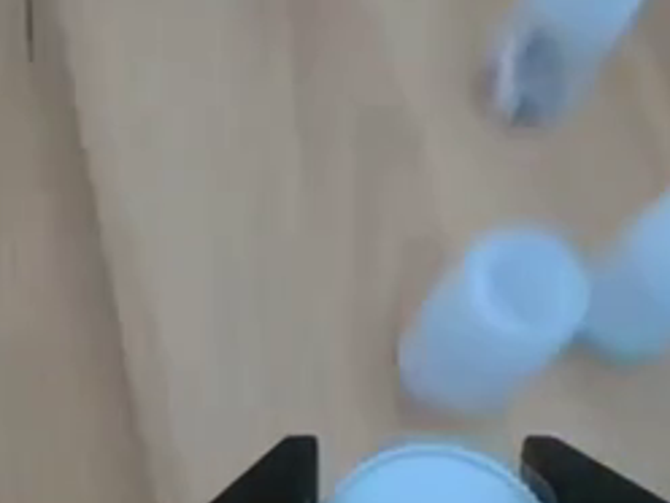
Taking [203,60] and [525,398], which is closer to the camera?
[525,398]

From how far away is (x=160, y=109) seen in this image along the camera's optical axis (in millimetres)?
276

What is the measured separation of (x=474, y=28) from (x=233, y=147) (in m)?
0.10

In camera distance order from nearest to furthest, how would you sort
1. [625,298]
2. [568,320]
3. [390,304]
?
[568,320] < [625,298] < [390,304]

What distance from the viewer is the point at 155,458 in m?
0.23

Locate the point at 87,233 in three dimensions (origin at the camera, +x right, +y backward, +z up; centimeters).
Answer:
(-8.4, -30.2, 0.6)

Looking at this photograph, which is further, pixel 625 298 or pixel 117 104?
pixel 117 104

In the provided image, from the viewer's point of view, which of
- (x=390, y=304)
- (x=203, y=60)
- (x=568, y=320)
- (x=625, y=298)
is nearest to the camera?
(x=568, y=320)

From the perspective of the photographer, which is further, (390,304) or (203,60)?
(203,60)

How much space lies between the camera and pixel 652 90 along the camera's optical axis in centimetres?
30.9

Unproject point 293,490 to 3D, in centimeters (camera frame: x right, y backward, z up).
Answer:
(-0.4, -8.6, -2.4)

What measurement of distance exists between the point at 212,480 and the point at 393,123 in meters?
0.13

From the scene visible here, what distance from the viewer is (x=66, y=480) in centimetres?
26.8

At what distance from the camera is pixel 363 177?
277 mm

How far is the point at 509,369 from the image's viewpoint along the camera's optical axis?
8.30 inches

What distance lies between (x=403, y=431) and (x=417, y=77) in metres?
0.12

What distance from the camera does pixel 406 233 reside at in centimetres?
27.1

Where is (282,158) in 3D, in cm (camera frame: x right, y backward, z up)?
(-1.6, -27.5, 2.8)

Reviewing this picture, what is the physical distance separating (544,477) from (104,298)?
22.5 centimetres

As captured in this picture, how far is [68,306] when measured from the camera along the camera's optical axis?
0.29m

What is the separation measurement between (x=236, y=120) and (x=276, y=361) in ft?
0.26

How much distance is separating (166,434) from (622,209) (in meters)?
0.16

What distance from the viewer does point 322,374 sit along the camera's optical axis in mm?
249
